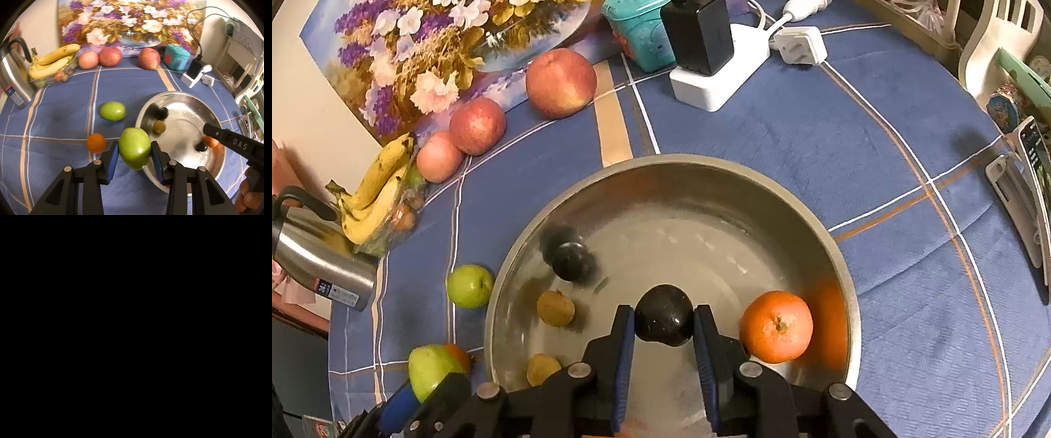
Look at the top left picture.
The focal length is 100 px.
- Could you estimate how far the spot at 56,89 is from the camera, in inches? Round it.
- 9 inches.
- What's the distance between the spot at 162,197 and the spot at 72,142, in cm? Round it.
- 20 centimeters.
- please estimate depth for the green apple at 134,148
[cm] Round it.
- 10 centimeters.
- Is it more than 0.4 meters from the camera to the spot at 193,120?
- No.
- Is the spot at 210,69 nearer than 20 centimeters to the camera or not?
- No.
